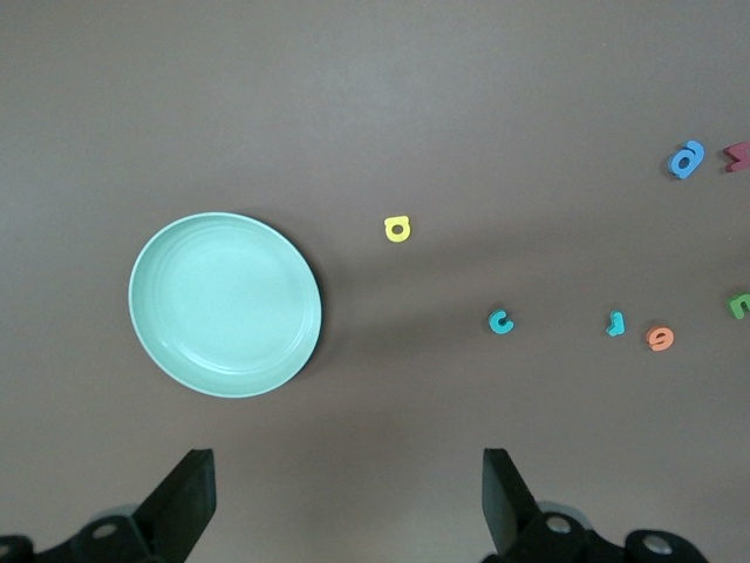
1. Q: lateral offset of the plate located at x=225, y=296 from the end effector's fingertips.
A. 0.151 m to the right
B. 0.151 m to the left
B.
